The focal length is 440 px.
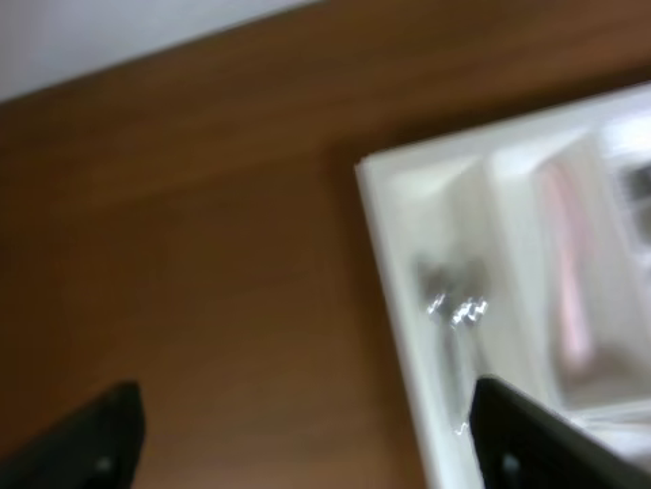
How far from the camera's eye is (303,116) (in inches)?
16.62

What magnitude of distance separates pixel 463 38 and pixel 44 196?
0.450 meters

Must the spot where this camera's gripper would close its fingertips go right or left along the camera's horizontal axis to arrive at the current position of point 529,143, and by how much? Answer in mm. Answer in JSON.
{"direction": "right", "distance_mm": 160}

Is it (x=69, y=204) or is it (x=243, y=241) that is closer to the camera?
(x=243, y=241)

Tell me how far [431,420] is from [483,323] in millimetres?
94

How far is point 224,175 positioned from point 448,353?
0.262 meters

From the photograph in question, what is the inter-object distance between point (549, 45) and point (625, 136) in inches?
4.29

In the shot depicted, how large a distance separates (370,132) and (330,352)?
0.669 ft

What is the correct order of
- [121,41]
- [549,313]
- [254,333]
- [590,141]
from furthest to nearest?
[121,41] → [254,333] → [549,313] → [590,141]

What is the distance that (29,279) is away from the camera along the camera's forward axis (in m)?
0.445

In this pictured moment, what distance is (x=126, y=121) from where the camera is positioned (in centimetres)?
45.0

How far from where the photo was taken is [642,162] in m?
0.362

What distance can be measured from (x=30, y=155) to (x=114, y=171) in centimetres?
10.6

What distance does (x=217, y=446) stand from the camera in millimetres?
395

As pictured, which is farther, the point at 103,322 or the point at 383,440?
the point at 103,322

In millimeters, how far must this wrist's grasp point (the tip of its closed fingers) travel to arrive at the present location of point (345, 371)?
304

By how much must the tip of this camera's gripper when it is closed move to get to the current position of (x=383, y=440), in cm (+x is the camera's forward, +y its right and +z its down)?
(28.1, 5.3, 13.3)

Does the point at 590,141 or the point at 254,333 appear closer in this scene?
the point at 590,141

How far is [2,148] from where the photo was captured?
0.469m

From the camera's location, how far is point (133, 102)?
17.79 inches

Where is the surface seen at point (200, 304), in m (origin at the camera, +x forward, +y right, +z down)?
(0.415, -0.120, 0.057)

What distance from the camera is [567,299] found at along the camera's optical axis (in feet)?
1.207

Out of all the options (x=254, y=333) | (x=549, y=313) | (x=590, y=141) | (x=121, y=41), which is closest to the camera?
(x=590, y=141)

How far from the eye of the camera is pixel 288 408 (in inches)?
15.38

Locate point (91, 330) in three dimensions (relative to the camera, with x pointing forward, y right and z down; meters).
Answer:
(0.427, -0.233, 0.086)

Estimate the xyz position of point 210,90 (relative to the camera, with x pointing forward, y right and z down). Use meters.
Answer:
(0.440, -0.116, -0.155)

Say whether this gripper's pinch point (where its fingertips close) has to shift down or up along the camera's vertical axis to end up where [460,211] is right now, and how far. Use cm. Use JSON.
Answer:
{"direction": "up", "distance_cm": 6.3}
